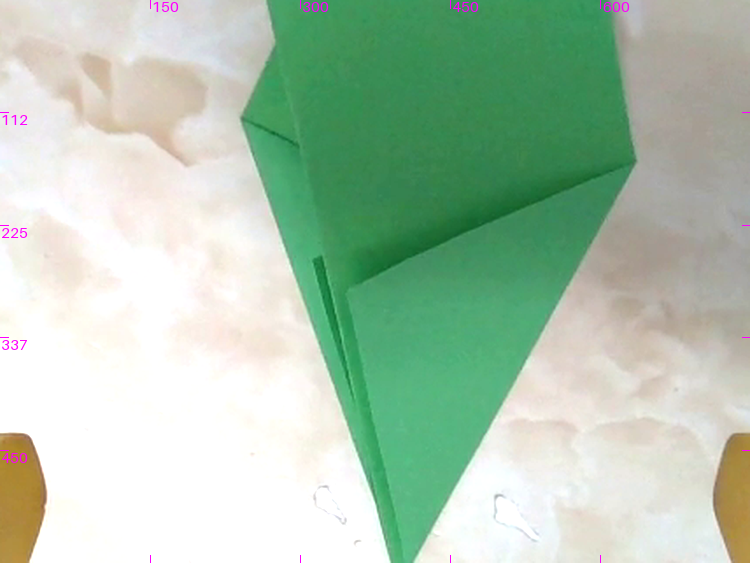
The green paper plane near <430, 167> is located 0.092 m from the end effector's fingertips.
